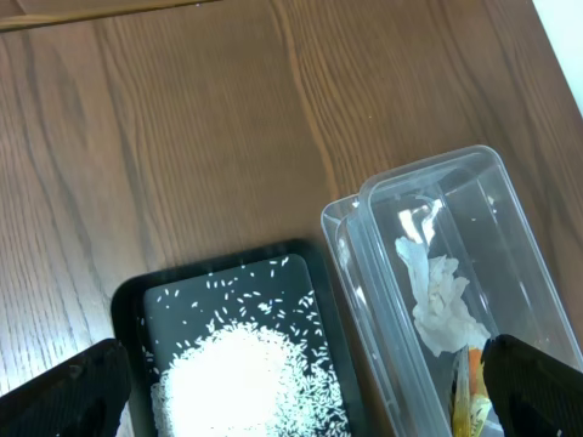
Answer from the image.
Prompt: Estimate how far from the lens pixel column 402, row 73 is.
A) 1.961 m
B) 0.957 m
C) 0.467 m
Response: C)

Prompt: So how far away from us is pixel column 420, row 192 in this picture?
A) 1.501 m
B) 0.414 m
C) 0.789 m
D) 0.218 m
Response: B)

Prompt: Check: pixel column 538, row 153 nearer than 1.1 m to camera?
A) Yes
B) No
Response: A)

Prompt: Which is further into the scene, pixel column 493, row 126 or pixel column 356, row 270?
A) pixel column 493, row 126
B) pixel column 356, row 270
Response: A)

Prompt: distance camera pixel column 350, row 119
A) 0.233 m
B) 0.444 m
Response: B)

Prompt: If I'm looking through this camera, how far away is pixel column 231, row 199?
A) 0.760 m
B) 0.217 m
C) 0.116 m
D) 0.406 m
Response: D)

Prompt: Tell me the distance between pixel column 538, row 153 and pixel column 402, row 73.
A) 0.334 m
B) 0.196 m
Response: B)

